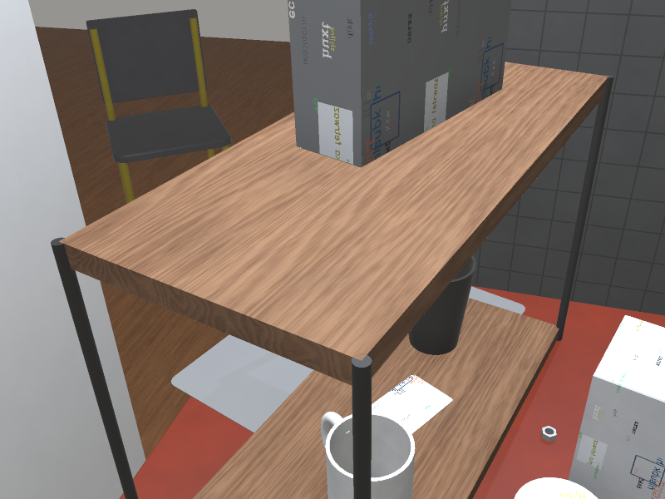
Compute the depth of the card seen at (412, 402) in camera coordinates. No need to be exact.
=> It's roughly 68 centimeters from the lens.
What's the distance from my viewpoint to the nut seen at (549, 431)? No need to be exact.
=> Around 66 centimeters.
Camera-to-mug seen at (384, 457) range? No need to be exact.
=> Around 56 centimeters.
quick q: pixel (327, 77) farther from cam than pixel (581, 86)? Write 1 for yes and 0 for no.
=> 0
